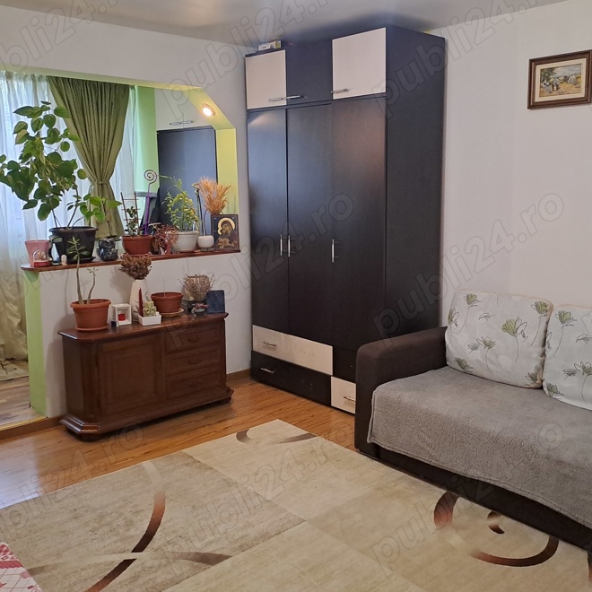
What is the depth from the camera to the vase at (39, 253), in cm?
402.5
